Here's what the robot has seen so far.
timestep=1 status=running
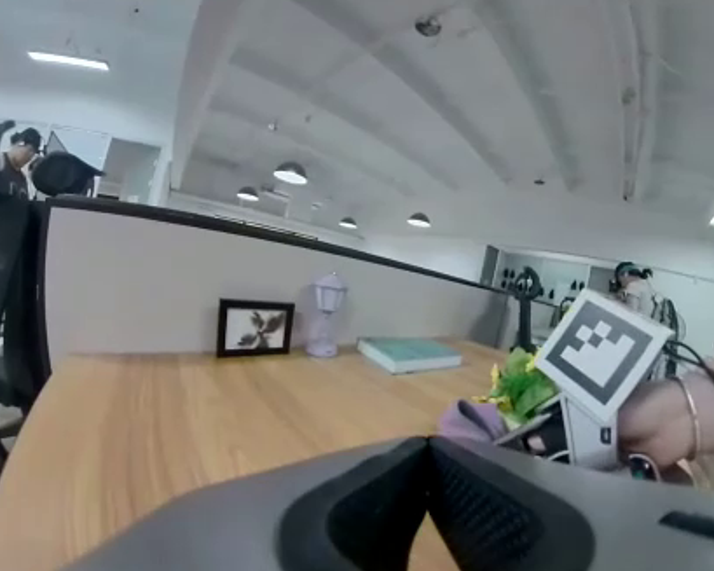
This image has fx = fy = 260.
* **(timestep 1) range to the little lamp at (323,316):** 2 feet.
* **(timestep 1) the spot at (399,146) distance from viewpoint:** 15 feet.
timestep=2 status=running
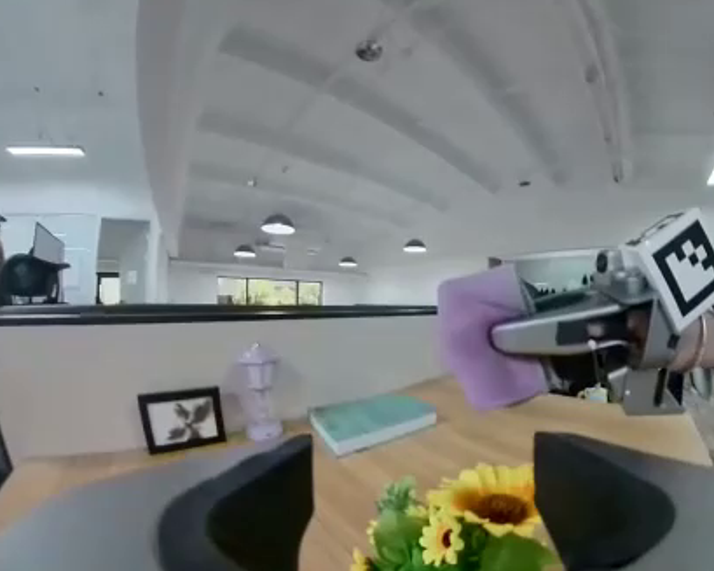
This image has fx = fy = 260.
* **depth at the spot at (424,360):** 3 feet.
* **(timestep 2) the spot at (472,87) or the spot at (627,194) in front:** The spot at (472,87).
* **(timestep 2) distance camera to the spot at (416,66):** 8 feet.
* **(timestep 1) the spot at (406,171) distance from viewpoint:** 18 feet.
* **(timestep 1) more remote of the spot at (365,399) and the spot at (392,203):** The spot at (392,203).
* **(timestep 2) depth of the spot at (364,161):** 15 feet.
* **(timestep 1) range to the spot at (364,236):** 24 feet.
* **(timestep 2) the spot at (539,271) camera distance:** 18 feet.
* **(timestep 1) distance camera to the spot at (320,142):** 16 feet.
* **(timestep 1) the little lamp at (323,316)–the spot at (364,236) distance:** 23 feet.
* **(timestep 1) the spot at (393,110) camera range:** 12 feet.
